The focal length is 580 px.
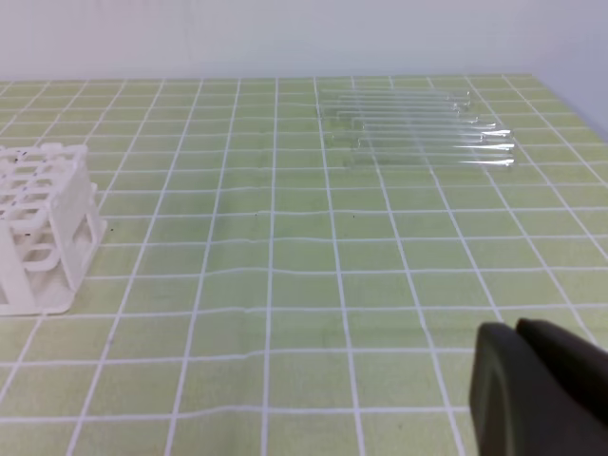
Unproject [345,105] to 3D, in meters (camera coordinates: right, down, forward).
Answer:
(0.056, -0.154, 0.645)

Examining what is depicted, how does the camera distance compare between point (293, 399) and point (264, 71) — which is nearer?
point (293, 399)

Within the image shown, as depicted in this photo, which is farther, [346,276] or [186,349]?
[346,276]

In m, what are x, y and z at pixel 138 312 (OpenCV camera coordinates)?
(-0.097, 0.042, 0.358)

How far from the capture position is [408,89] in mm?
686

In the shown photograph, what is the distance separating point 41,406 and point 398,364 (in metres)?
0.189

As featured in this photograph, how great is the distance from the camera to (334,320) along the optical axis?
350 millimetres

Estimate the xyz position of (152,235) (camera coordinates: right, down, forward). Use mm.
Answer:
(-106, -6, 430)

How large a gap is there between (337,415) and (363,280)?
11.3 cm

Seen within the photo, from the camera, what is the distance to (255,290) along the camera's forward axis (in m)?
0.375

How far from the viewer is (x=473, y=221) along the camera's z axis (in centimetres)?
44.3

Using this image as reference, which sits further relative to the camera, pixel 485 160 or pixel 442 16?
pixel 442 16

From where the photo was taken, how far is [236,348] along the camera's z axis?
330mm

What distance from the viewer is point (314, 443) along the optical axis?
27.7cm

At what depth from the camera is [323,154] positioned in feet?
1.786

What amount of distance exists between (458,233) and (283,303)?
0.498ft

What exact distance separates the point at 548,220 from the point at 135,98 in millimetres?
465

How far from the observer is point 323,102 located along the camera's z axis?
657 millimetres

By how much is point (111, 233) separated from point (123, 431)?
0.613ft

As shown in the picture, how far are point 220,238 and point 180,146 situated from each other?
0.564 feet

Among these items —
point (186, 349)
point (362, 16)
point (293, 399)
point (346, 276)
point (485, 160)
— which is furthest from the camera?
point (362, 16)

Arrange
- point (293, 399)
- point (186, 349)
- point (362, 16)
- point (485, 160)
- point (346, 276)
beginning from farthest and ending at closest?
point (362, 16)
point (485, 160)
point (346, 276)
point (186, 349)
point (293, 399)

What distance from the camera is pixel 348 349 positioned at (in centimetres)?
33.0
